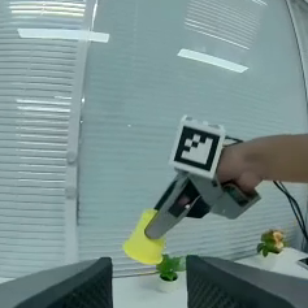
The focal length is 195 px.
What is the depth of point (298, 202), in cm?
79.7
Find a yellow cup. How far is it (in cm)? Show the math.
Pixel: (143, 239)
Edges: (134, 229), (164, 247)
Apparent span = sqrt((164 - 134)^2 + (247 - 229)^2) = 35 px
Actual span ≈ 5.8 cm
Distance = focal length * actual span / apparent span = 195 * 5.8 / 35 = 32.3 cm
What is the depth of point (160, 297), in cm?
50.1
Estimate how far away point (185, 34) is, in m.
0.659
